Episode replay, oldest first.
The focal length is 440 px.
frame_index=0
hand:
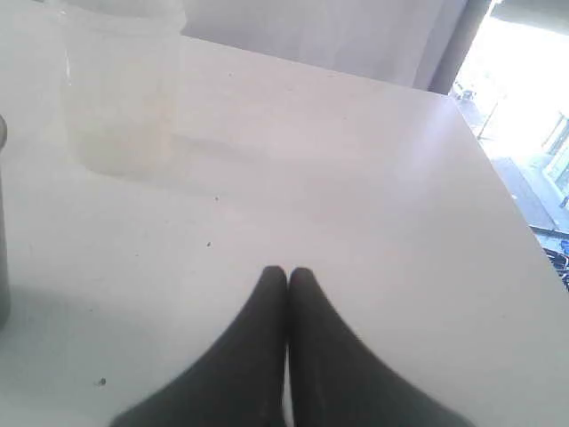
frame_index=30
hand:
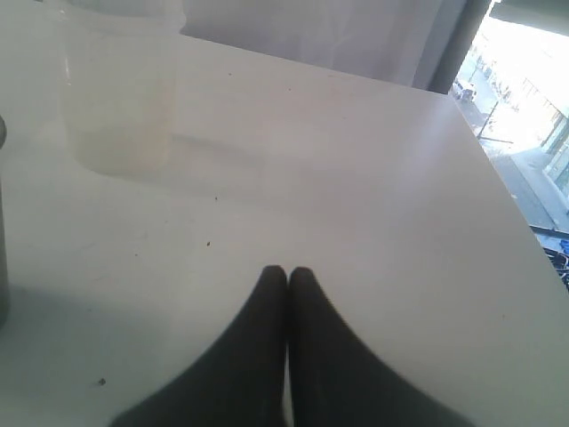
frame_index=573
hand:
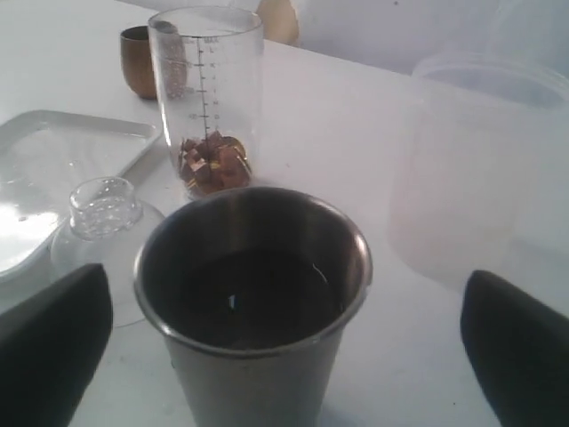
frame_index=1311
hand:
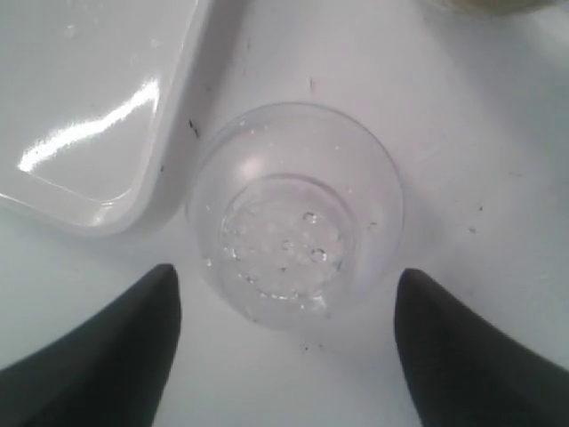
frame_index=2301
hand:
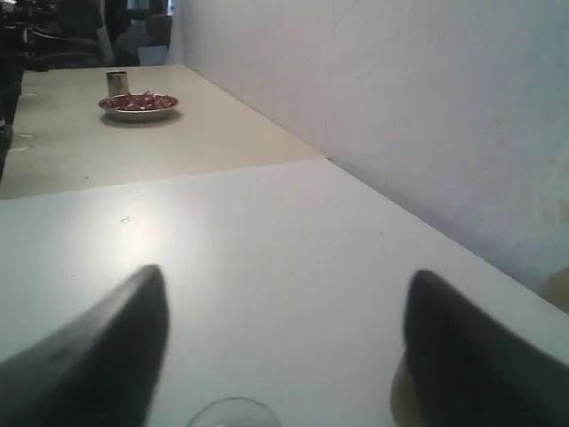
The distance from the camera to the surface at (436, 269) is 0.604 m.
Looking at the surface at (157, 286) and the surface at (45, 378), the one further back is the surface at (157, 286).
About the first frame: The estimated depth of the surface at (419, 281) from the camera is 0.354 m.
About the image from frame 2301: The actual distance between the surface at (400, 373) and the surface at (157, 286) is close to 0.363 m.
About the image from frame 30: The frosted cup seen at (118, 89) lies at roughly 0.330 m from the camera.
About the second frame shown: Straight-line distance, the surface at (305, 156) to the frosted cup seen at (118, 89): 0.209 m.
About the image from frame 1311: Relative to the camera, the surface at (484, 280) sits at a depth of 0.186 m.
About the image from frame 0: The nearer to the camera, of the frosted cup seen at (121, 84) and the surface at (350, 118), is the frosted cup seen at (121, 84).
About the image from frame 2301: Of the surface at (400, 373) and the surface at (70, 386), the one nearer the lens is the surface at (70, 386).
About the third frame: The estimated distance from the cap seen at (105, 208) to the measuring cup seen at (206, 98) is 0.110 m.
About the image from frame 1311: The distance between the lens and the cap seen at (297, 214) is 0.180 m.
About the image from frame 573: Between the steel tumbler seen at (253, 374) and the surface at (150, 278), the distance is 0.056 m.
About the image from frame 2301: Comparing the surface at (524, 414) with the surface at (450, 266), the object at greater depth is the surface at (450, 266).
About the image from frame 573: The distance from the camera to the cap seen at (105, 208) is 0.297 m.
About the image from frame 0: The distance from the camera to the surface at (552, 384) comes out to 0.299 m.
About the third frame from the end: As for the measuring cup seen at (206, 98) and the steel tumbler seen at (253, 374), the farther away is the measuring cup.
